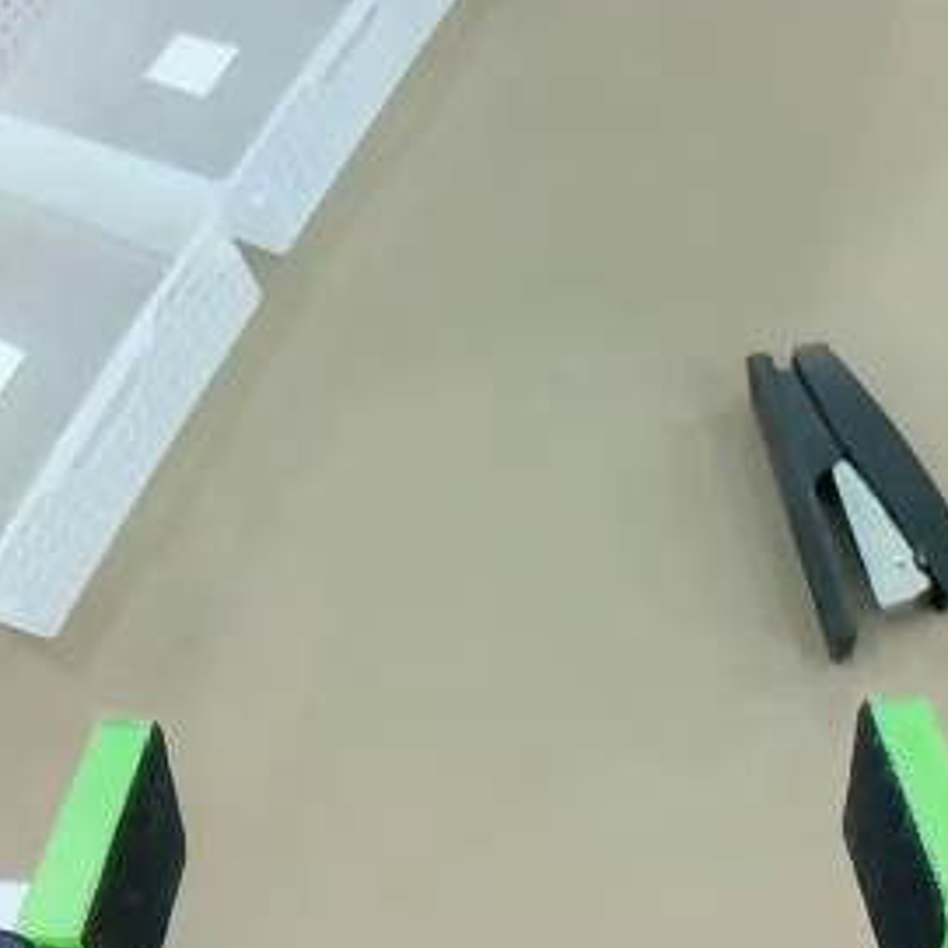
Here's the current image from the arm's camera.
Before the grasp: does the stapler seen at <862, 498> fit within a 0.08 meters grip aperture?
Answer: yes
